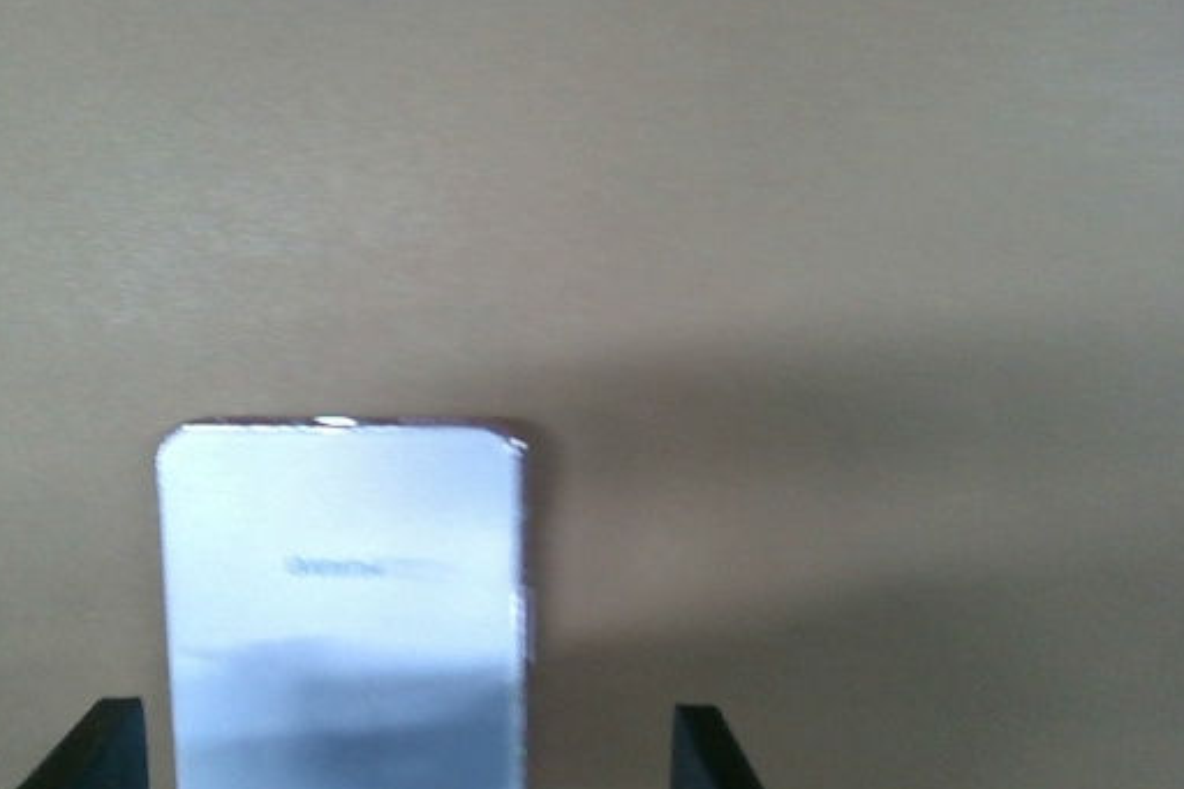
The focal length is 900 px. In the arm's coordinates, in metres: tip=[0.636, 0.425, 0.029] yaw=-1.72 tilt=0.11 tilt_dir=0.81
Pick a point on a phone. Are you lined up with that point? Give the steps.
Phone: pixel (345, 588)
Going straight down, the gripper lands at: (428, 698)
Error right in the picture ≈ -0.016 m
Error up in the picture ≈ 0.022 m
Picture right, in the arm's axes = (cos(yaw), sin(yaw)) = (cos(-1.72), sin(-1.72)) = (-0.149, -0.989)
Picture up, in the arm's axes = (-sin(yaw), cos(yaw)) = (0.989, -0.149)
Move = error right × picture right + error up × picture up = -0.016 × (-0.149, -0.989) + 0.022 × (0.989, -0.149) = (0.024, 0.013) m
Target = tip + move = (0.636, 0.425) + (0.024, 0.013) = (0.660, 0.438) m
Distance to move = √(0.024² + 0.013²) = 0.027 m
Lined up (within 0.02 m)? 0.027 ≥ 0.02, so no
